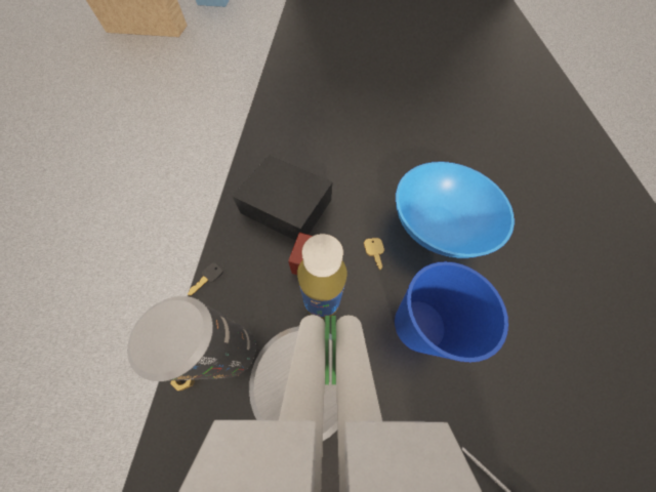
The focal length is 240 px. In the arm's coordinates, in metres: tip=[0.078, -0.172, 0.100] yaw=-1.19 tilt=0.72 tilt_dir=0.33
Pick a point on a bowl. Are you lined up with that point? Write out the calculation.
Bowl: pixel (454, 210)
Going straight down, the gripper lands at: (326, 350)
Error right in the picture ≈ 0.195 m
Error up in the picture ≈ 0.204 m
Picture right, in the arm's axes = (cos(yaw), sin(yaw)) = (cos(-1.19), sin(-1.19)) = (0.372, -0.928)
Picture up, in the arm's axes = (-sin(yaw), cos(yaw)) = (0.928, 0.372)
Move = error right × picture right + error up × picture up = 0.195 × (0.372, -0.928) + 0.204 × (0.928, 0.372) = (0.262, -0.105) m
New position = tip + move = (0.078, -0.172) + (0.262, -0.105) = (0.340, -0.277) m
Distance to move = √(0.262² + (-0.105)²) = 0.282 m
Lined up (within 0.02 m)? 0.282 ≥ 0.02, so no
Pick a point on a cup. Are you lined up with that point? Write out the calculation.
Cup: pixel (452, 314)
Going straight down, the gripper lands at: (326, 350)
Error right in the picture ≈ 0.144 m
Error up in the picture ≈ 0.046 m
Picture right, in the arm's axes = (cos(yaw), sin(yaw)) = (cos(-1.19), sin(-1.19)) = (0.372, -0.928)
Picture up, in the arm's axes = (-sin(yaw), cos(yaw)) = (0.928, 0.372)
Move = error right × picture right + error up × picture up = 0.144 × (0.372, -0.928) + 0.046 × (0.928, 0.372) = (0.096, -0.117) m
New position = tip + move = (0.078, -0.172) + (0.096, -0.117) = (0.174, -0.289) m
Distance to move = √(0.096² + (-0.117)²) = 0.151 m
Lined up (within 0.02 m)? 0.151 ≥ 0.02, so no
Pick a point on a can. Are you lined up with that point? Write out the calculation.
Can: pixel (189, 342)
Going straight down, the gripper lands at: (326, 350)
Error right in the picture ≈ -0.088 m
Error up in the picture ≈ 0.003 m
Picture right, in the arm's axes = (cos(yaw), sin(yaw)) = (cos(-1.19), sin(-1.19)) = (0.372, -0.928)
Picture up, in the arm's axes = (-sin(yaw), cos(yaw)) = (0.928, 0.372)
Move = error right × picture right + error up × picture up = -0.088 × (0.372, -0.928) + 0.003 × (0.928, 0.372) = (-0.030, 0.083) m
New position = tip + move = (0.078, -0.172) + (-0.030, 0.083) = (0.048, -0.089) m
Distance to move = √((-0.030)² + 0.083²) = 0.088 m
Lined up (within 0.02 m)? 0.088 ≥ 0.02, so no
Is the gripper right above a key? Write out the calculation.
Key: pixel (374, 249)
Going straight down, the gripper lands at: (326, 350)
Error right in the picture ≈ 0.068 m
Error up in the picture ≈ 0.137 m
Picture right, in the arm's axes = (cos(yaw), sin(yaw)) = (cos(-1.19), sin(-1.19)) = (0.372, -0.928)
Picture up, in the arm's axes = (-sin(yaw), cos(yaw)) = (0.928, 0.372)
Move = error right × picture right + error up × picture up = 0.068 × (0.372, -0.928) + 0.137 × (0.928, 0.372) = (0.152, -0.012) m
New position = tip + move = (0.078, -0.172) + (0.152, -0.012) = (0.230, -0.184) m
Distance to move = √(0.152² + (-0.012)²) = 0.152 m
Lined up (within 0.02 m)? 0.152 ≥ 0.02, so no
